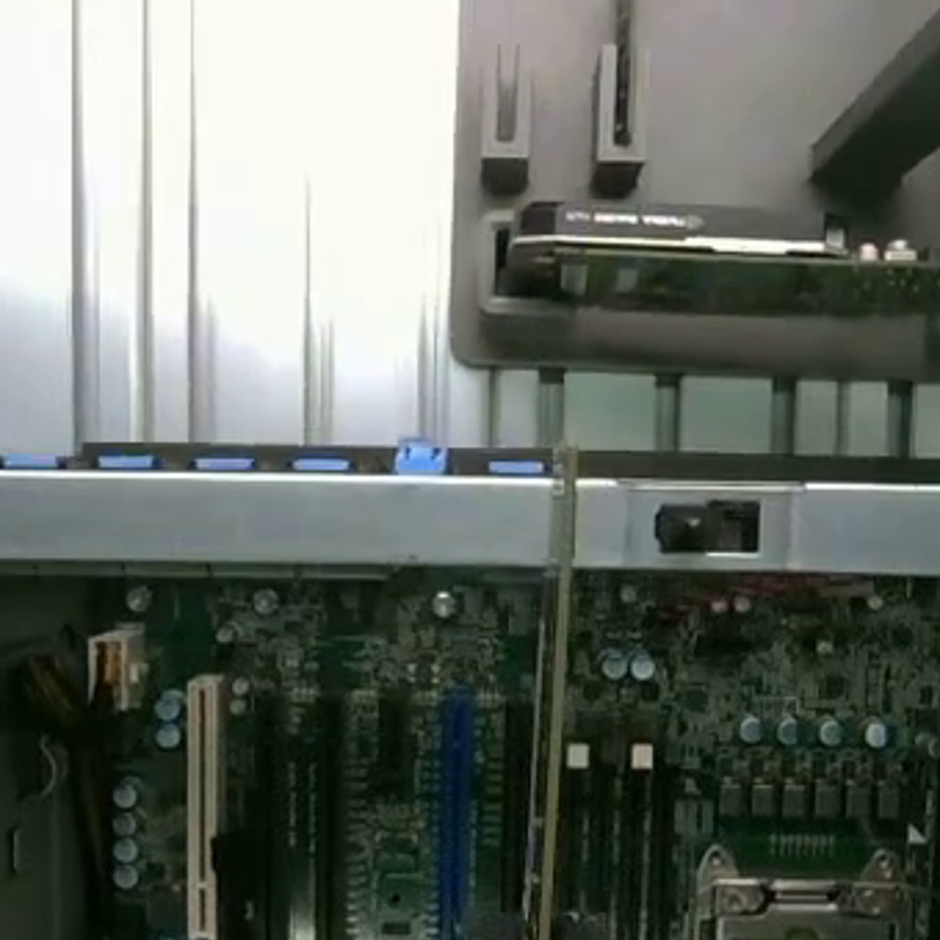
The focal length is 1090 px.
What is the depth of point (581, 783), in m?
0.362
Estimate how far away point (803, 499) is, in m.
0.204
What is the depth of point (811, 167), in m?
0.353
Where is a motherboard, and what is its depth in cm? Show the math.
Pixel: (338, 747)
Endpoints: (111, 824), (934, 797)
Apparent span = √((934 − 111)² + (824 − 797)²) = 823 px
True span ≈ 27.4 cm
Depth = focal length × true span / apparent span = 1090 × 27.4 / 823 = 36.3 cm
